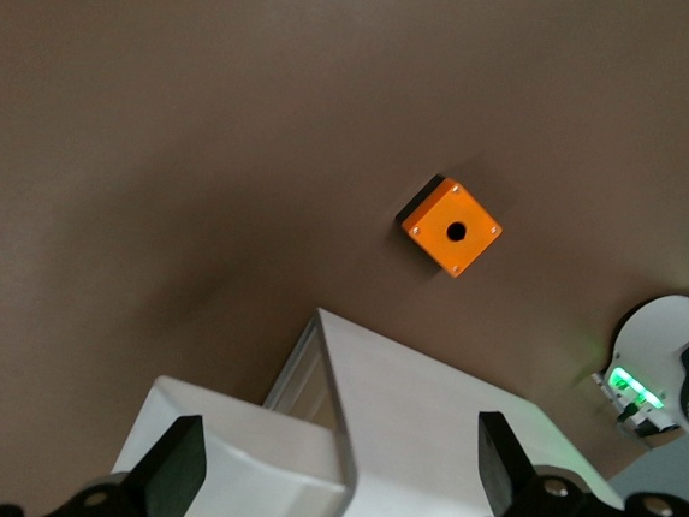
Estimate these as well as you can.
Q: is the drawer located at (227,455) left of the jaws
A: Yes.
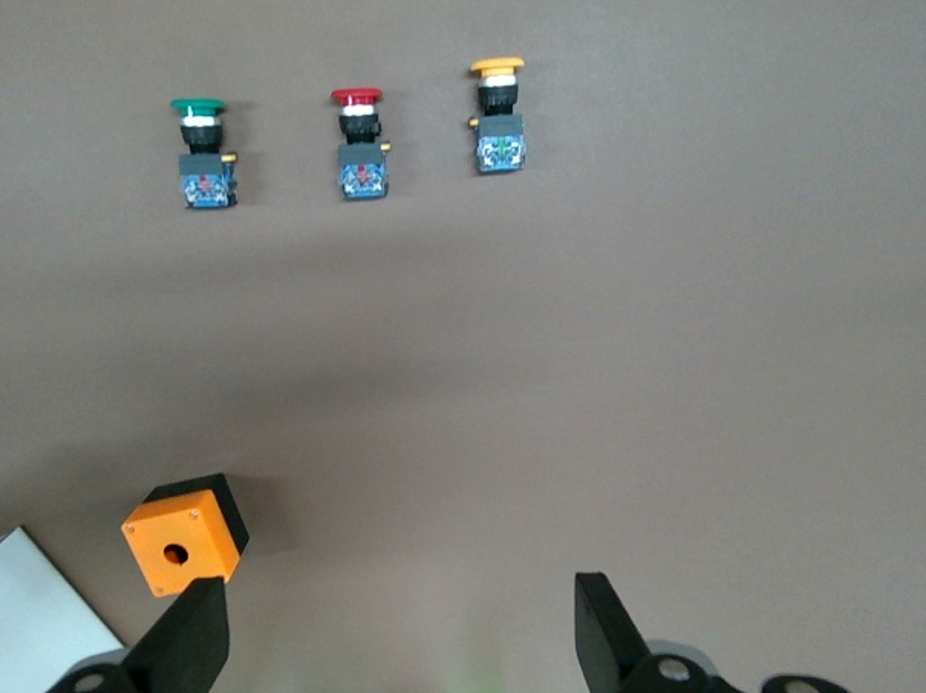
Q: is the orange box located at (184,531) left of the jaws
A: Yes.
